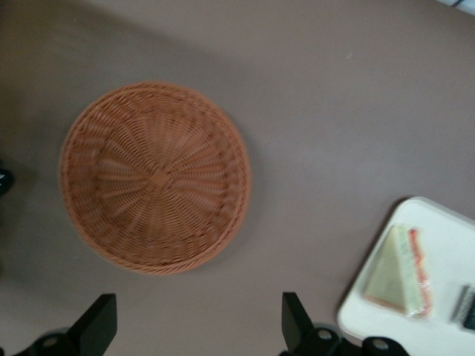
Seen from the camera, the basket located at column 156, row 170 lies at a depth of 47.7 centimeters.
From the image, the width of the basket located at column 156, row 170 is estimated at 28.9 centimeters.
